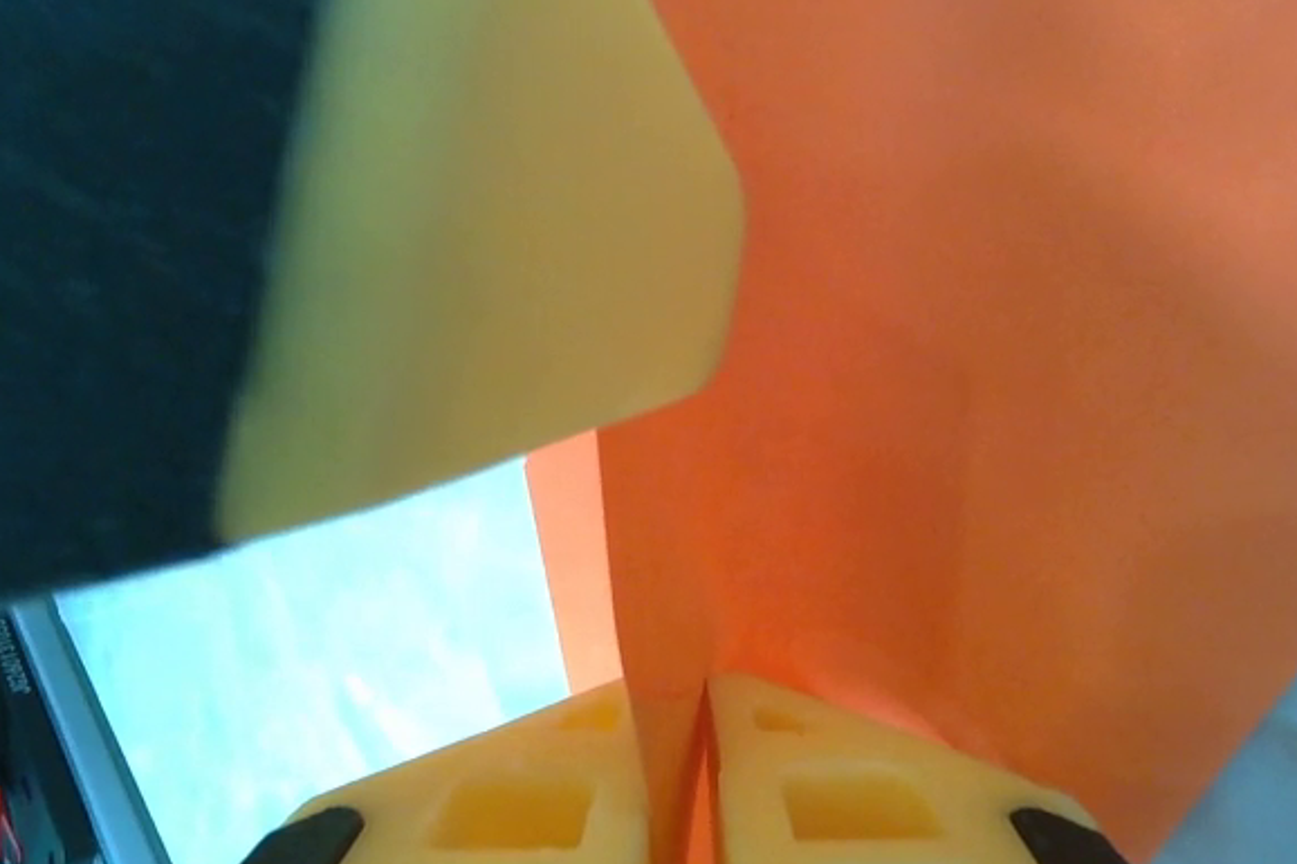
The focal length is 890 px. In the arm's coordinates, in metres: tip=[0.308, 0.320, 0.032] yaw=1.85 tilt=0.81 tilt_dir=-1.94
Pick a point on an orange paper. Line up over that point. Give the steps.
Orange paper: pixel (1031, 479)
Spot straight below the gripper: (791, 669)
Offset right in the image ≈ 0.028 m
Offset up in the image ≈ 0.025 m
Image right, in the arm's axes = (cos(yaw), sin(yaw)) = (cos(1.85), sin(1.85)) = (-0.276, 0.961)
Image up, in the arm's axes = (-sin(yaw), cos(yaw)) = (-0.961, -0.276)
Move = offset right * image right + offset up * image up = 0.028 * (-0.276, 0.961) + 0.025 * (-0.961, -0.276) = (-0.032, 0.020) m
Goal = tip + move = (0.308, 0.320) + (-0.032, 0.020) = (0.276, 0.340) m
Length of the move = sqrt((-0.032)^2 + 0.020^2) = 0.038 m
Lined up already (within 0.02 m)? 0.038 >= 0.02, so no
